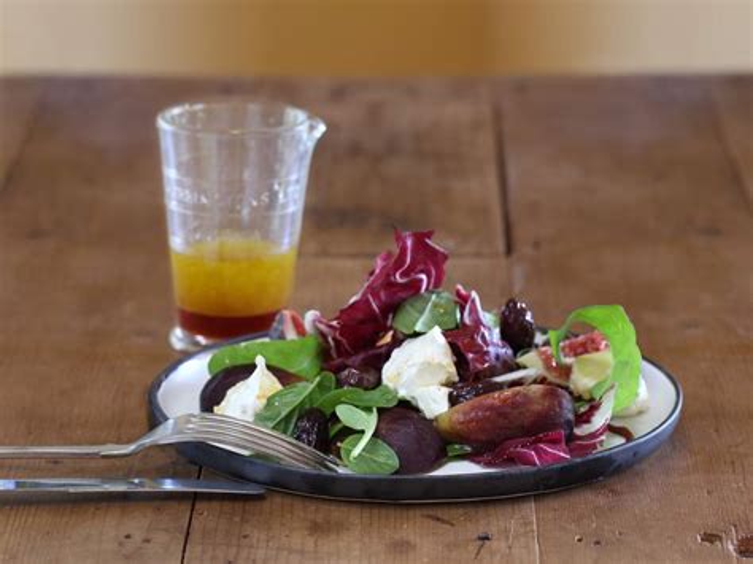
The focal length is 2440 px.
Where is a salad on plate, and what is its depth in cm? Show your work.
Location: (432, 375)
Endpoints: (210, 369), (642, 378)
Apparent size = √((642 - 210)² + (378 - 369)²) = 432 px
Physical size ≈ 18.7 cm
Distance from the camera = focal length · physical size / apparent size = 2440 · 18.7 / 432 = 105.6 cm
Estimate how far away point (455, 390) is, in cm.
103.3
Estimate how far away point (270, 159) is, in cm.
126.0
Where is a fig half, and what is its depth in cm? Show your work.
Location: (507, 415)
Endpoints: (437, 428), (572, 404)
Apparent size = √((572 - 437)² + (428 - 404)²) = 137 px
Physical size ≈ 5.7 cm
Distance from the camera = focal length · physical size / apparent size = 2440 · 5.7 / 137 = 101.5 cm
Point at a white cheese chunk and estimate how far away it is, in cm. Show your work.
Location: (423, 372)
Endpoints: (420, 337), (428, 418)
Apparent size = √((428 - 420)² + (418 - 337)²) = 81 px
Physical size ≈ 3.5 cm
Distance from the camera = focal length · physical size / apparent size = 2440 · 3.5 / 81 = 105.4 cm
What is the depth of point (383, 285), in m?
1.085
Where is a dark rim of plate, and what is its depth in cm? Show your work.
Location: (510, 471)
Endpoints: (153, 413), (672, 423)
Apparent size = √((672 - 153)² + (423 - 413)²) = 519 px
Physical size ≈ 22.6 cm
Distance from the camera = focal length · physical size / apparent size = 2440 · 22.6 / 519 = 106.3 cm
